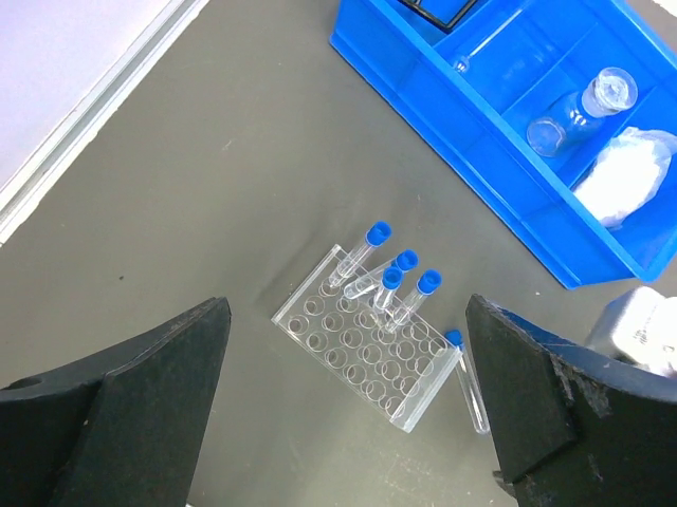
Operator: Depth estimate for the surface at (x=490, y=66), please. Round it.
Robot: 17 inches
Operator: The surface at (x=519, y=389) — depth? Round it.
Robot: 4 inches
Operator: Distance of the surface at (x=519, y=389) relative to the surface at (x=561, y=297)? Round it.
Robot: 13 inches
